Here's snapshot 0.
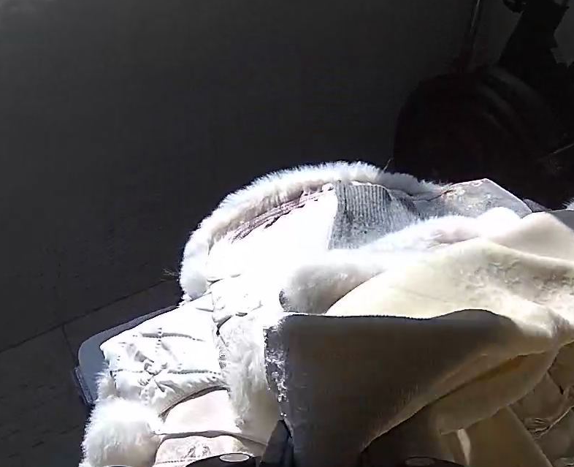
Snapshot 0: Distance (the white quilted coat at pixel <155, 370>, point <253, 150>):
880 millimeters
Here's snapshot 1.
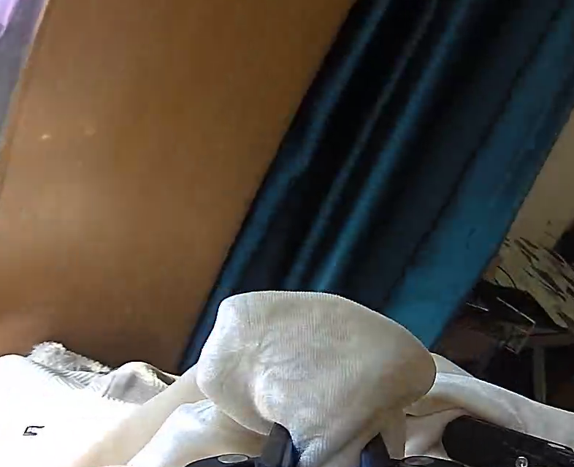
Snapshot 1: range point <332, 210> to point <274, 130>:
119 millimeters
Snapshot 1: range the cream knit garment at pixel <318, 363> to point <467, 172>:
458 millimeters
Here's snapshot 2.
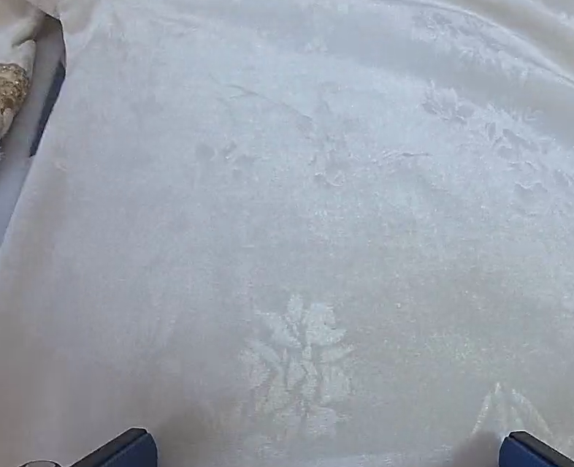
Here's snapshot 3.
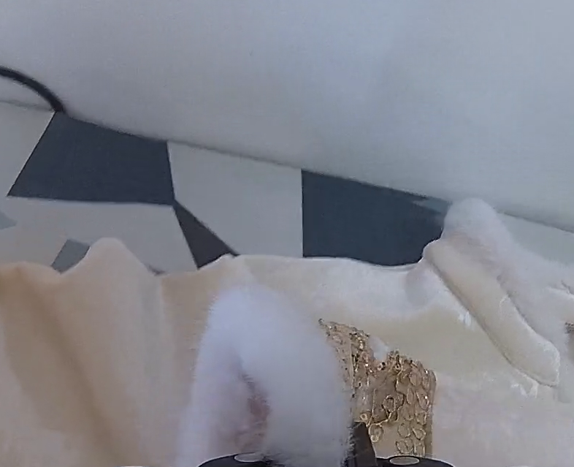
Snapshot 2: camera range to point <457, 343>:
161 millimeters
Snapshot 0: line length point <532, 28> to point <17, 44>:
855 millimeters
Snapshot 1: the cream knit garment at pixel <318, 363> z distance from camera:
125 millimeters
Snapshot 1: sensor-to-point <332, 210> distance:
652 millimeters
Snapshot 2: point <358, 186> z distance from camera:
213 millimeters
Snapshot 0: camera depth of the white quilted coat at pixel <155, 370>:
340 millimeters
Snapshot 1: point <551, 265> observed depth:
1948 millimeters
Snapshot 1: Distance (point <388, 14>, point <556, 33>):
186 millimeters
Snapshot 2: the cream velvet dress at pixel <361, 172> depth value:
218 millimeters
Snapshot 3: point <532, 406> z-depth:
250 millimeters
